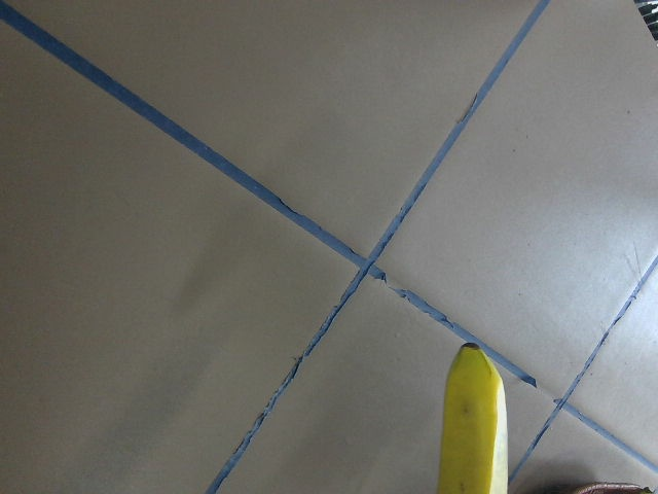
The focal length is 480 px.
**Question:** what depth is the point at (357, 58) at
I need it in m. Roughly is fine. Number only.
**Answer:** 0.40

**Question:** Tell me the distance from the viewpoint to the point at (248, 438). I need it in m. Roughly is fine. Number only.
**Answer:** 0.45

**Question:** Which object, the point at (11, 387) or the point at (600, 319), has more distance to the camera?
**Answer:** point at (600, 319)

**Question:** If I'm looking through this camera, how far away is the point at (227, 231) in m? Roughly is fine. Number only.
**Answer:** 0.39

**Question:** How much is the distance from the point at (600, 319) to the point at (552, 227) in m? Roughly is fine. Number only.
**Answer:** 0.18

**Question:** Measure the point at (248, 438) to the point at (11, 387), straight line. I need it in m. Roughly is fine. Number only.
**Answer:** 0.20

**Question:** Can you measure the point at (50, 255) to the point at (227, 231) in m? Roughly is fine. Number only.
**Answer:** 0.13

